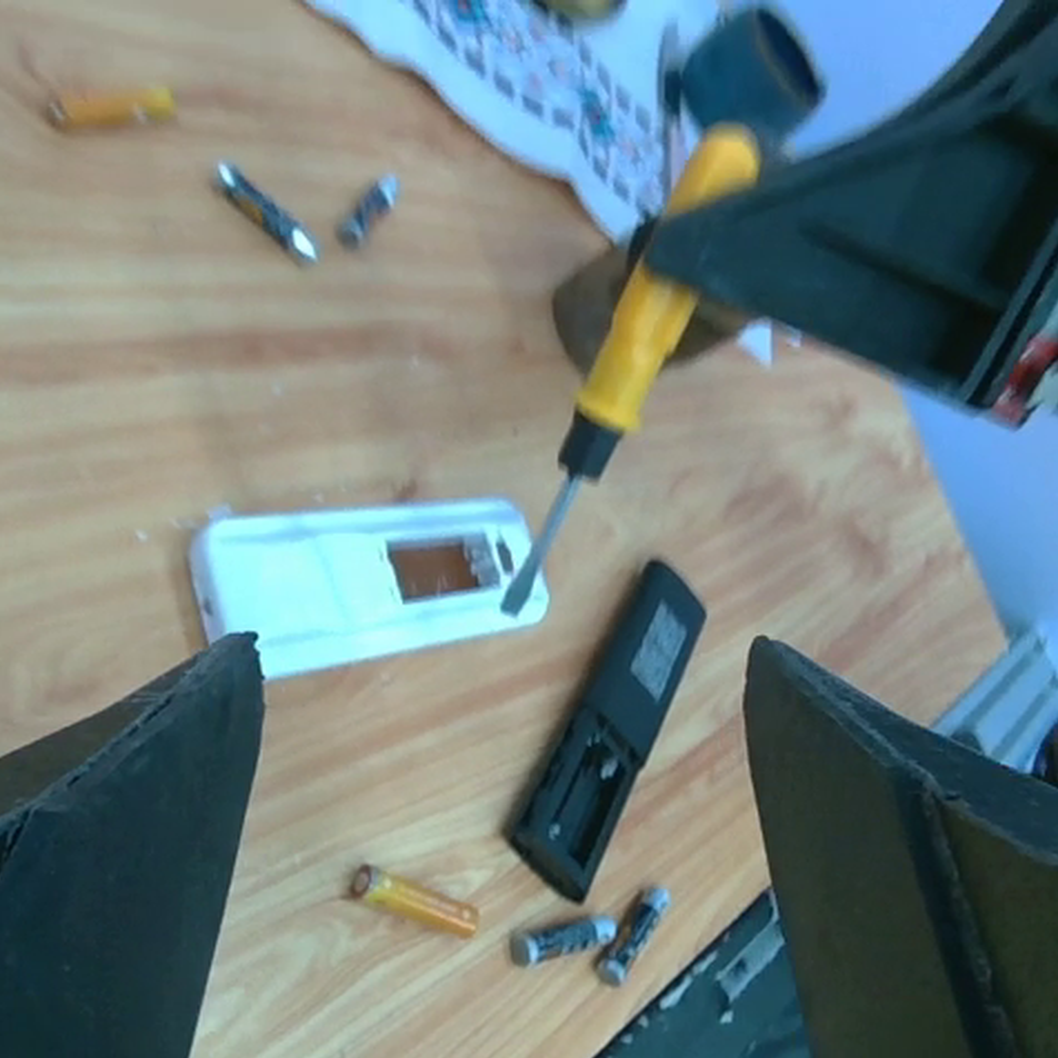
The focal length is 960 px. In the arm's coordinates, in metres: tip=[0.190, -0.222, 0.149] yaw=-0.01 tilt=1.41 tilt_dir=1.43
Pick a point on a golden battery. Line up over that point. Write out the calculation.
Golden battery: at (405, 899)
Spot straight below the gripper: (138, 803)
Error right in the image ≈ 0.081 m
Error up in the image ≈ -0.017 m
Image right, in the arm's axes = (cos(yaw), sin(yaw)) = (cos(-0.01), sin(-0.01)) = (1.000, -0.010)
Image up, in the arm's axes = (-sin(yaw), cos(yaw)) = (0.010, 1.000)
Move = error right × image right + error up × image up = 0.081 × (1.000, -0.010) + (-0.017) × (0.010, 1.000) = (0.081, -0.018) m
Goal = tip + move = (0.190, -0.222) + (0.081, -0.018) = (0.271, -0.240) m
Distance to move = √(0.081² + (-0.018)²) = 0.083 m
Already lined up (within 0.02 m)? 0.083 ≥ 0.02, so no
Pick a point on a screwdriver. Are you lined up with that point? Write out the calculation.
Screwdriver: at (654, 312)
Spot straight below the gripper: (138, 803)
Error right in the image ≈ 0.051 m
Error up in the image ≈ 0.102 m
Image right, in the arm's axes = (cos(yaw), sin(yaw)) = (cos(-0.01), sin(-0.01)) = (1.000, -0.010)
Image up, in the arm's axes = (-sin(yaw), cos(yaw)) = (0.010, 1.000)
Move = error right × image right + error up × image up = 0.051 × (1.000, -0.010) + 0.102 × (0.010, 1.000) = (0.052, 0.101) m
Goal = tip + move = (0.190, -0.222) + (0.052, 0.101) = (0.242, -0.121) m
Distance to move = √(0.052² + 0.101²) = 0.114 m
Lined up (within 0.02 m)? 0.114 ≥ 0.02, so no
